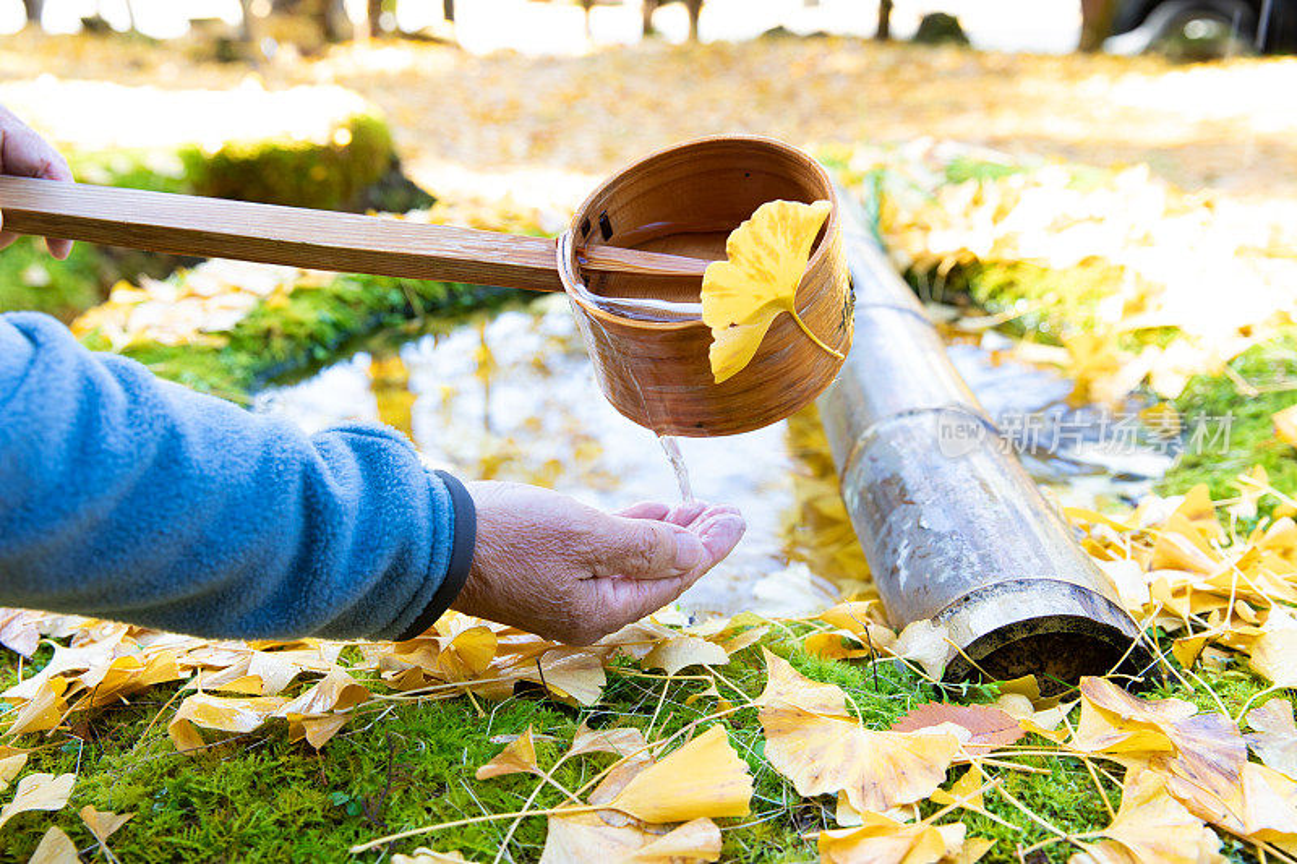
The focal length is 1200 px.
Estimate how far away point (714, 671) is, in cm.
69.3
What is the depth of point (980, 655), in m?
0.68
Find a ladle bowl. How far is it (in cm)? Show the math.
Location: (668, 308)
Edges: (694, 143), (710, 435)
Size in the image = sqrt((710 - 694)**2 + (435 - 143)**2) = 292 px
Real size ~ 16.5 cm
Distance from the camera = focal length * real size / size in the image = 1200 * 16.5 / 292 = 67.8 cm
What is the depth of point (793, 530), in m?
1.05
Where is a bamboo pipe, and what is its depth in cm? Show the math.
Location: (955, 504)
Edges: (838, 198), (1057, 680)
Size in the image = sqrt((1057 - 838)**2 + (680 - 198)**2) = 529 px
Real size ~ 34.2 cm
Distance from the camera = focal length * real size / size in the image = 1200 * 34.2 / 529 = 77.6 cm
